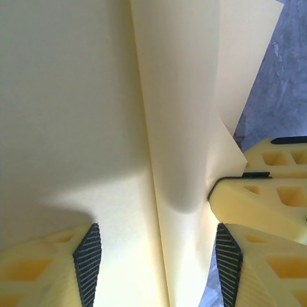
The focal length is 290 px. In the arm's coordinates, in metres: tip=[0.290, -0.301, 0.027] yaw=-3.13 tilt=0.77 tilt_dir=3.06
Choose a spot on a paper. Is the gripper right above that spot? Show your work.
Paper: pixel (77, 100)
Going straight down, the gripper lands at: (127, 214)
Gap right in the image ≈ -0.013 m
Gap up in the image ≈ 0.048 m
Image right, in the arm's axes = (cos(yaw), sin(yaw)) = (cos(-3.13), sin(-3.13)) = (-1.000, -0.012)
Image up, in the arm's axes = (-sin(yaw), cos(yaw)) = (0.012, -1.000)
Move = gap right × image right + gap up × image up = -0.013 × (-1.000, -0.012) + 0.048 × (0.012, -1.000) = (0.014, -0.048) m
Target = tip + move = (0.290, -0.301) + (0.014, -0.048) = (0.304, -0.349) m
Distance to move = √(0.014² + (-0.048)²) = 0.050 m
Lined up (within 0.02 m)? 0.050 ≥ 0.02, so no
